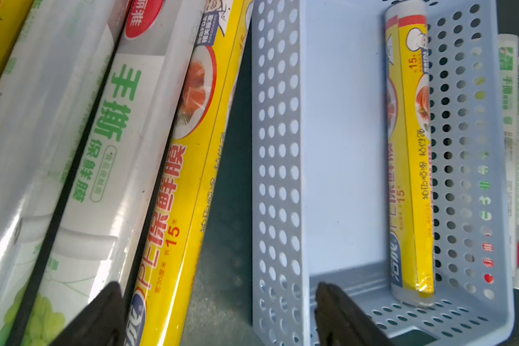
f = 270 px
Is the yellow-labelled cylindrical plastic-wrap roll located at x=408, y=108 lost if only the left half of the frame is kept?
a: yes
b: no
a: yes

If the gripper's shell got scuffed by the yellow-labelled cylindrical plastic-wrap roll, which side, left or right in the camera's view, would the scuff least likely be on?
a: right
b: left
b: left

